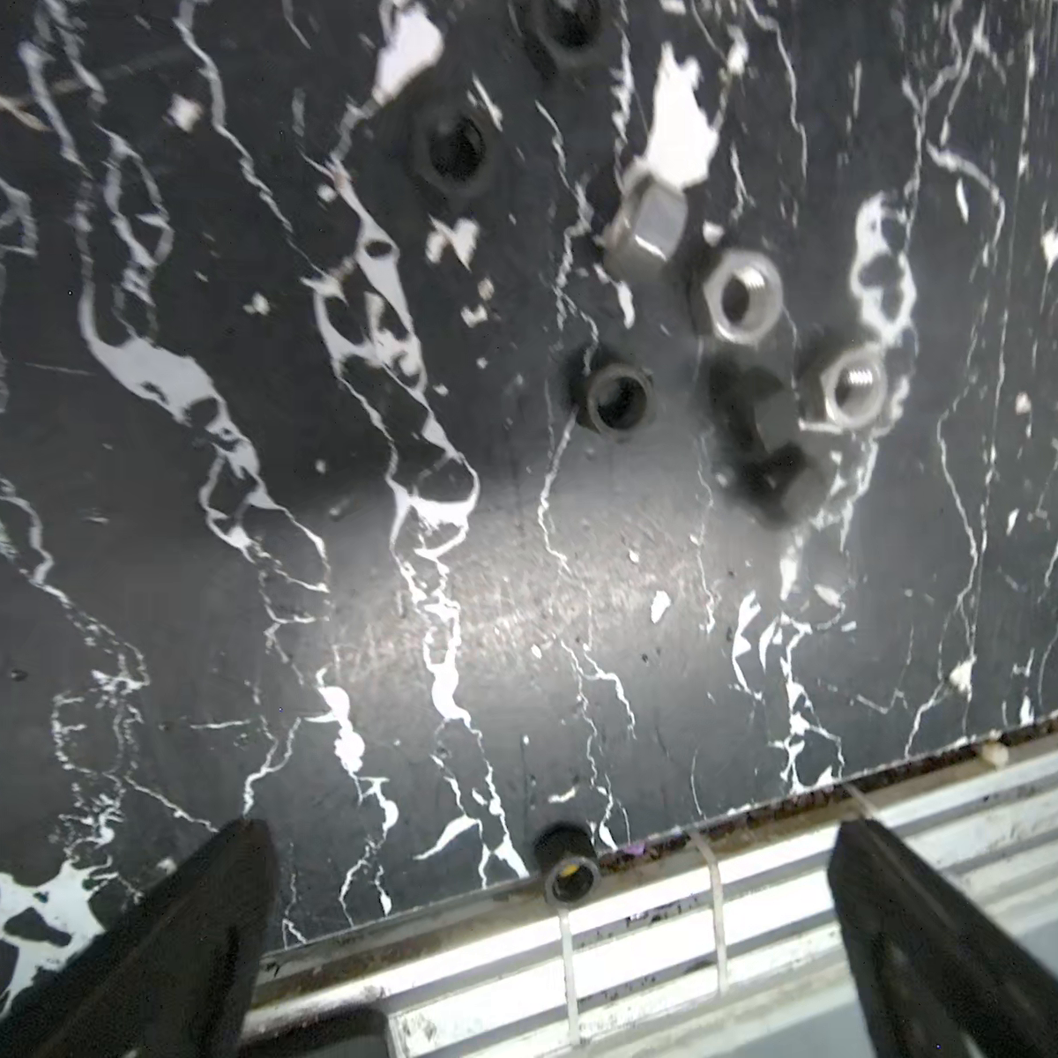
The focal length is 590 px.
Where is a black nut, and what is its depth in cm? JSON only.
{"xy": [455, 137], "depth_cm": 15.2}
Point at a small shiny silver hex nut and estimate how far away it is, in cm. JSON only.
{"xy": [843, 383], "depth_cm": 19.5}
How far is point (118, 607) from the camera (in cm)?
16.0
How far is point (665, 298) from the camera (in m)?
0.177
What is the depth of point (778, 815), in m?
0.243
